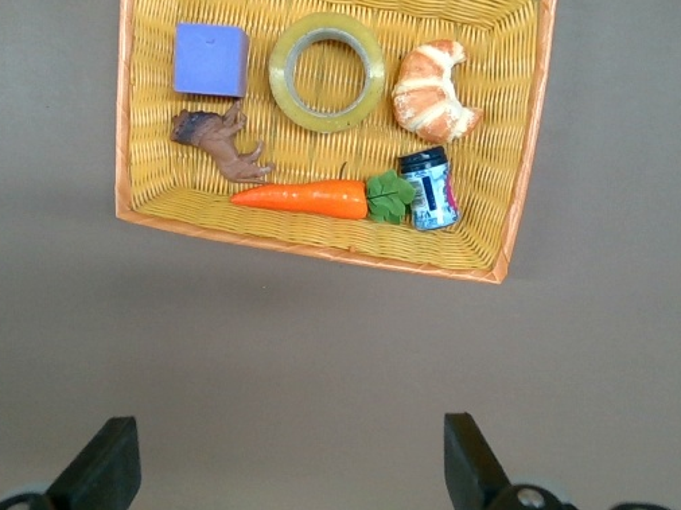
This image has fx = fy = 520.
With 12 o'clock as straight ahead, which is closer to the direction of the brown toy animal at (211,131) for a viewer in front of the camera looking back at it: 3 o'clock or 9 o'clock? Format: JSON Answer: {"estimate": "3 o'clock"}
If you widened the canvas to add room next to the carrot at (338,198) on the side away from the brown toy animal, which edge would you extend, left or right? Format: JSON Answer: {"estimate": "right"}
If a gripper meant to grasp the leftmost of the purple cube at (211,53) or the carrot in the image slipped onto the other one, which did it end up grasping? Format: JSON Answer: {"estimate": "the carrot"}
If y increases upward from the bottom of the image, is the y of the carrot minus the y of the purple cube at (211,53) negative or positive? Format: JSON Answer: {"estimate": "negative"}
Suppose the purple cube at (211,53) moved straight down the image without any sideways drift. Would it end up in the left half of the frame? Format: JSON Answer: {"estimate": "yes"}
